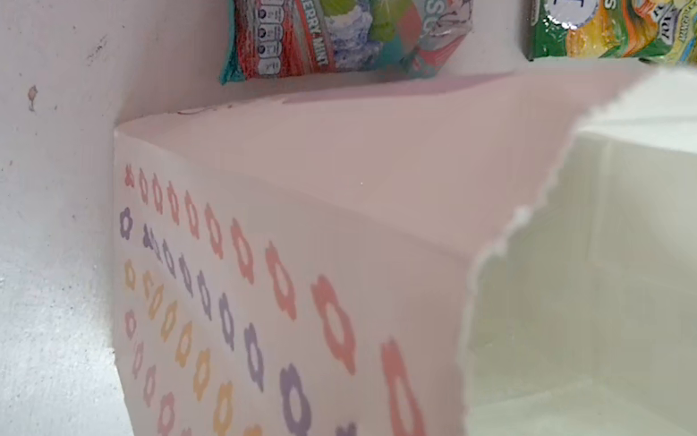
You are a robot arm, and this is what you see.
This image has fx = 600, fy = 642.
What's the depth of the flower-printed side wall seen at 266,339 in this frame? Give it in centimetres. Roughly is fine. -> Roughly 11 cm from the viewpoint.
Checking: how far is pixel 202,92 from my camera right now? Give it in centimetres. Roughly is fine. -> It's about 30 cm away.
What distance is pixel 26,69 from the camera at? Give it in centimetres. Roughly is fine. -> It's 27 cm away.
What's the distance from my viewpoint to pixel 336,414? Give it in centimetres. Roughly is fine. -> About 9 cm from the camera.
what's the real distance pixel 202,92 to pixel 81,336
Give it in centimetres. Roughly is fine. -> Looks like 13 cm.
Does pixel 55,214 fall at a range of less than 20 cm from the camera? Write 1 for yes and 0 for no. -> 0
